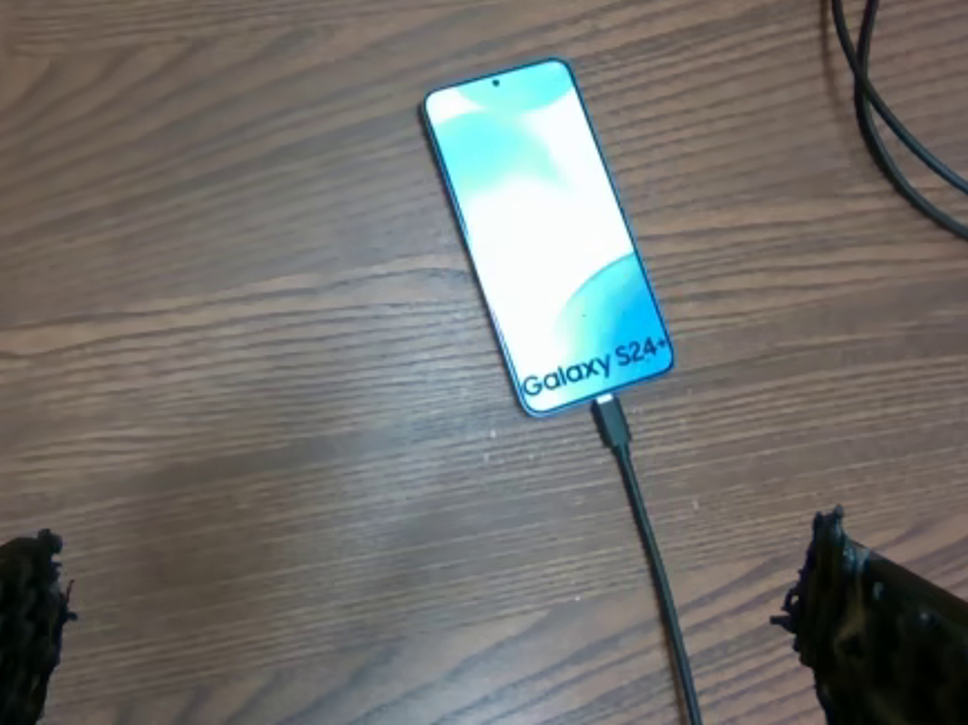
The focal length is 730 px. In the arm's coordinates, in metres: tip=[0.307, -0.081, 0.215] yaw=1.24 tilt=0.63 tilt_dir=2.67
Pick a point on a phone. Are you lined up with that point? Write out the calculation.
Phone: pixel (576, 315)
Going straight down, the gripper lands at: (350, 488)
Offset right in the picture ≈ 0.099 m
Offset up in the picture ≈ 0.077 m
Picture right, in the arm's axes = (cos(yaw), sin(yaw)) = (cos(1.24), sin(1.24)) = (0.325, 0.946)
Picture up, in the arm's axes = (-sin(yaw), cos(yaw)) = (-0.946, 0.325)
Move = offset right * picture right + offset up * picture up = 0.099 * (0.325, 0.946) + 0.077 * (-0.946, 0.325) = (-0.041, 0.119) m
New position = tip + move = (0.307, -0.081) + (-0.041, 0.119) = (0.266, 0.038) m
Length of the move = sqrt((-0.041)^2 + 0.119^2) = 0.126 m
Lined up (within 0.02 m)? 0.126 >= 0.02, so no
